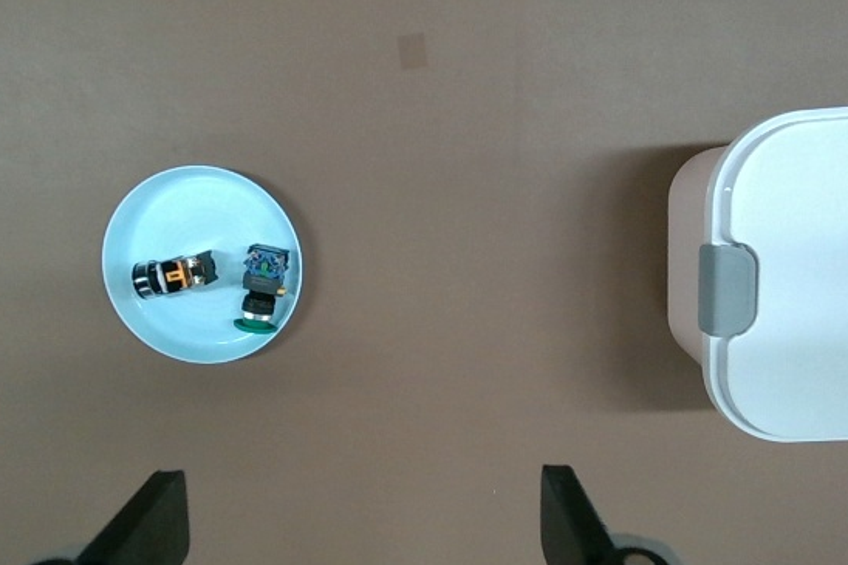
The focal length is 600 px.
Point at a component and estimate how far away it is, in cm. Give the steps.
Pixel: (155, 277)
Edges: (134, 282), (214, 266)
Apparent size = √((214 − 134)² + (282 − 266)²) = 82 px
True size ≈ 7.1 cm
Depth = focal length × true size / apparent size = 600 × 7.1 / 82 = 52.0 cm
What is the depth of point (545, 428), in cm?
58.8
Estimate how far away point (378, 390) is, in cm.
58.4
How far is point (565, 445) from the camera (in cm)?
59.0
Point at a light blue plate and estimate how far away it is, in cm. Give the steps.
Pixel: (186, 211)
Edges: (134, 332), (270, 197)
Apparent size = √((270 − 134)² + (332 − 197)²) = 192 px
True size ≈ 18.3 cm
Depth = focal length × true size / apparent size = 600 × 18.3 / 192 = 57.2 cm
